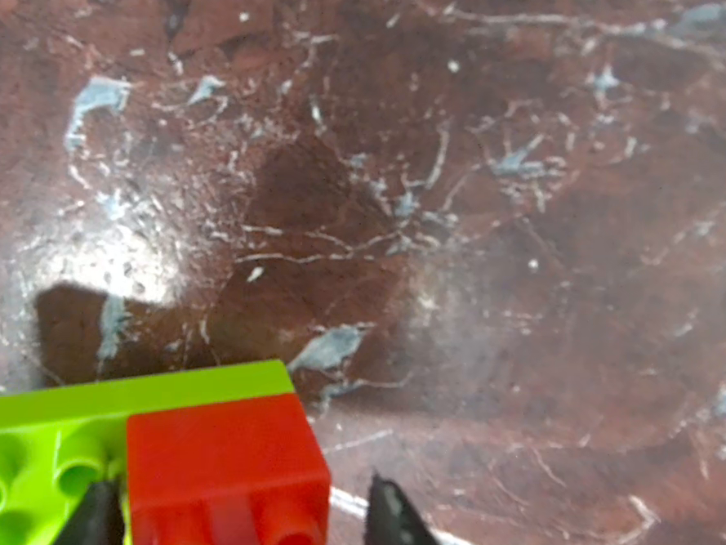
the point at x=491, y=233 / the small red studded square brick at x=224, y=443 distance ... 6 centimeters
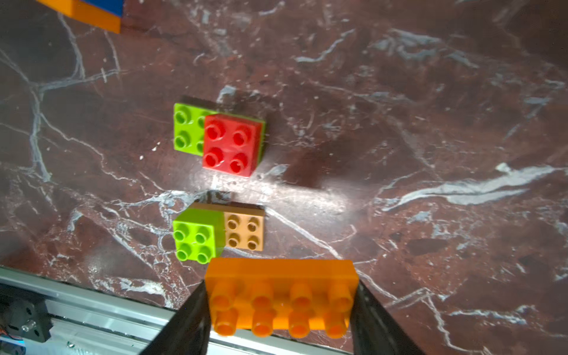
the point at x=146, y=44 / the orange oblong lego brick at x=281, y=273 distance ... 16 centimeters
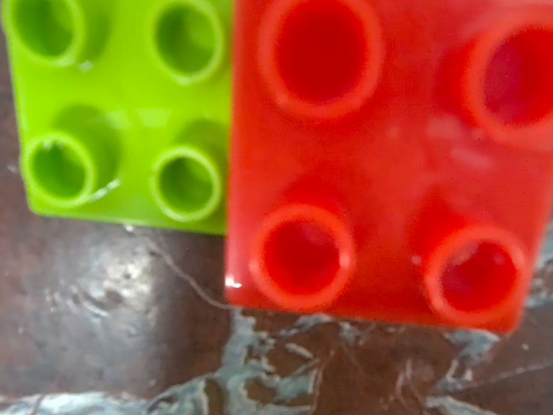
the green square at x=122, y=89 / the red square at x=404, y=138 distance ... 4 centimeters
